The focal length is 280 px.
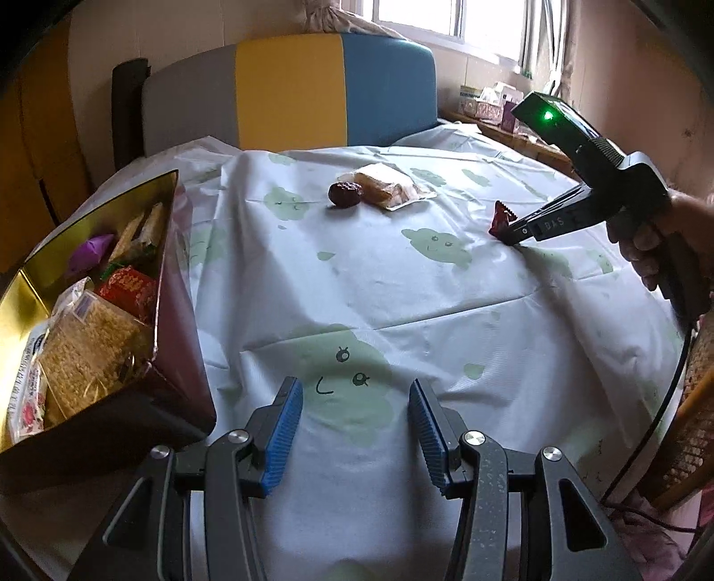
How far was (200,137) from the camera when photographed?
682mm

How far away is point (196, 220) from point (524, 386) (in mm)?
307

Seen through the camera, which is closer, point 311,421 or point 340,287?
point 311,421

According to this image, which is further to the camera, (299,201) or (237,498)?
(299,201)

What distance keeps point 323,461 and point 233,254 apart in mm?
168

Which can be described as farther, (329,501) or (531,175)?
(531,175)

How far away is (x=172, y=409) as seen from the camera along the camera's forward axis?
0.08 meters

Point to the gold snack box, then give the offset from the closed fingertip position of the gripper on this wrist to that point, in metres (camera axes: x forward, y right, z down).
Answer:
[172,286], offset (-0.019, -0.088, -0.047)

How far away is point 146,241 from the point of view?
0.17 meters

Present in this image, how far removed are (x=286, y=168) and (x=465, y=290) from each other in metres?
0.28

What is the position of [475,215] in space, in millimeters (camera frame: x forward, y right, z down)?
(268, 133, -106)

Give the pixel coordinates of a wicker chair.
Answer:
(696, 402)

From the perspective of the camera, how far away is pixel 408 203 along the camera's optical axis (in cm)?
26.1

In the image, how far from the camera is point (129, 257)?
0.16 metres

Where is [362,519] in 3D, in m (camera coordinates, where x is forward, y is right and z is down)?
(0.086, 0.003, 0.083)

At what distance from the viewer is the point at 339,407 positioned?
0.389 feet

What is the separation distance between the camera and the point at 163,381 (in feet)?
0.24

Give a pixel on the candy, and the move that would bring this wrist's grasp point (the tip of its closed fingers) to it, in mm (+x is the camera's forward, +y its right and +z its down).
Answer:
[500,217], offset (110, 149, -131)

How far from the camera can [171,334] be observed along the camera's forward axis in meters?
0.09

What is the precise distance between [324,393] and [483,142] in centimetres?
89.1
